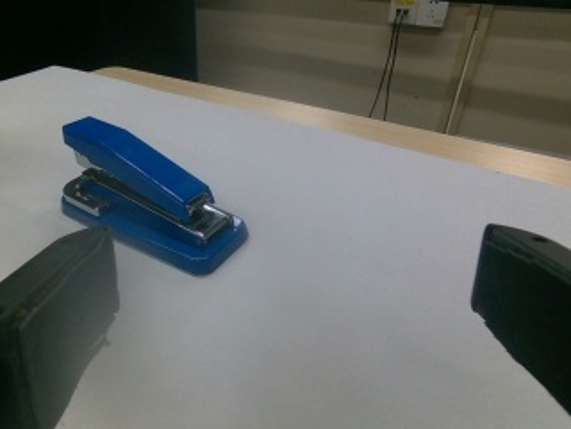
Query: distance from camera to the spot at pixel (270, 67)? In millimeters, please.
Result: 1528
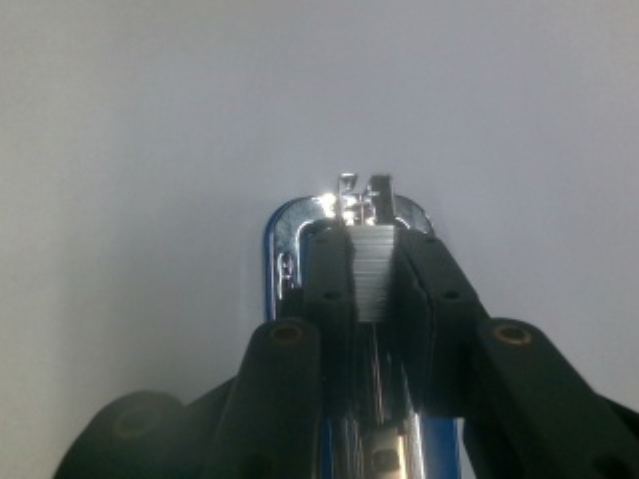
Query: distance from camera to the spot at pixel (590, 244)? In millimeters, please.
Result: 158
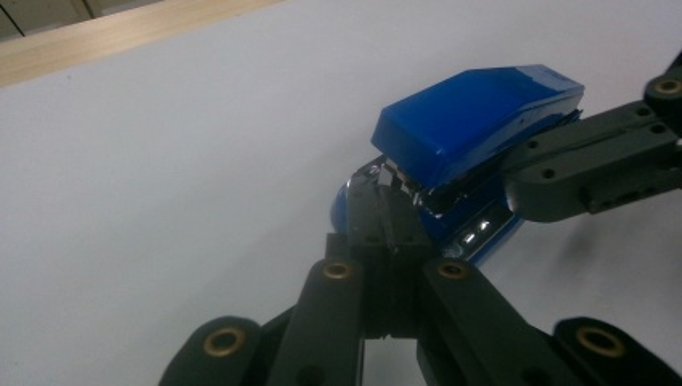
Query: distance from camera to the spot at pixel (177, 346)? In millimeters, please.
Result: 110
